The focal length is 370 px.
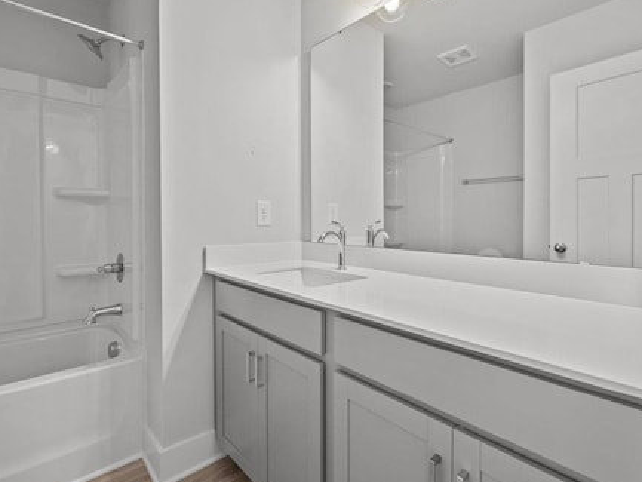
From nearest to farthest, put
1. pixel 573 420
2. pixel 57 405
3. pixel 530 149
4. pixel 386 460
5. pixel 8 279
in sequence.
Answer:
pixel 573 420 → pixel 386 460 → pixel 530 149 → pixel 57 405 → pixel 8 279

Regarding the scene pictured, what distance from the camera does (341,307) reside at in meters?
0.95

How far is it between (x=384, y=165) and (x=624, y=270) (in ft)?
3.07

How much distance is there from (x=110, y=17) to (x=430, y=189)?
2.24 m

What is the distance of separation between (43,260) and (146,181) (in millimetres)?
971

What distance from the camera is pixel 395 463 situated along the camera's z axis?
2.90ft

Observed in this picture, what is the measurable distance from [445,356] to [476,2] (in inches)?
49.3

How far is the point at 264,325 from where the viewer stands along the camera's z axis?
1.32 m

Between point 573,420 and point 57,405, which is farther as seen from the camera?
point 57,405

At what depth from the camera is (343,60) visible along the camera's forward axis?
179 cm

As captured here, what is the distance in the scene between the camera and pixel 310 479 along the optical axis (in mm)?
1124

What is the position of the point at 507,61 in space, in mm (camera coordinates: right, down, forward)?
(620, -596, 1188)

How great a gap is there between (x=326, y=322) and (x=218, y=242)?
0.85m

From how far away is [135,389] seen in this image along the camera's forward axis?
175 centimetres

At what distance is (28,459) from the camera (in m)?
1.47

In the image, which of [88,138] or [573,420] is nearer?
[573,420]

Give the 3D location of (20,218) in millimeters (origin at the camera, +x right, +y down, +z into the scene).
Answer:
(-1649, -128, 2048)

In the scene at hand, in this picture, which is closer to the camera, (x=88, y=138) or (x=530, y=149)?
(x=530, y=149)

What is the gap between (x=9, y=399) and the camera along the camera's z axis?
141 cm

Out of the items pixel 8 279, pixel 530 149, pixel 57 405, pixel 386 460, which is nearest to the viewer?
pixel 386 460

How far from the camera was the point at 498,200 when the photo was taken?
1.23 meters

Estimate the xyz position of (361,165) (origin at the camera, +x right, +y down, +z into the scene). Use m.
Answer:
(0.19, -0.37, 1.74)

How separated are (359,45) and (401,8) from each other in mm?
259
